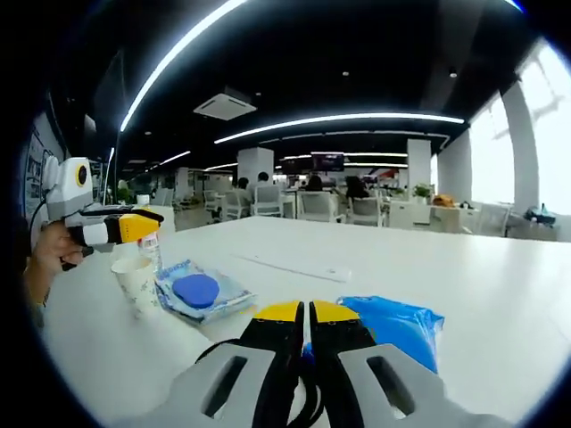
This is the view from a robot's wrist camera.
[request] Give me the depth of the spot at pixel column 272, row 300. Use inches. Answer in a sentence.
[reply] Relative to the camera, the spot at pixel column 272, row 300 sits at a depth of 11.5 in.
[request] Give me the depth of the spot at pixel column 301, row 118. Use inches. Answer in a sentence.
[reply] Relative to the camera, the spot at pixel column 301, row 118 sits at a depth of 162.7 in.
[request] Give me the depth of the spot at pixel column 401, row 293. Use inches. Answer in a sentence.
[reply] Relative to the camera, the spot at pixel column 401, row 293 sits at a depth of 11.7 in.
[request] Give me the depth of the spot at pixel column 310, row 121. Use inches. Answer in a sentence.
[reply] Relative to the camera, the spot at pixel column 310, row 121 sits at a depth of 166.4 in.
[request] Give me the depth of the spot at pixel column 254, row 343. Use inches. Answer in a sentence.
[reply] Relative to the camera, the spot at pixel column 254, row 343 sits at a depth of 2.5 in.
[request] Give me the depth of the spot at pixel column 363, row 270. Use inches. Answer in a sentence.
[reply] Relative to the camera, the spot at pixel column 363, row 270 sits at a depth of 16.2 in.
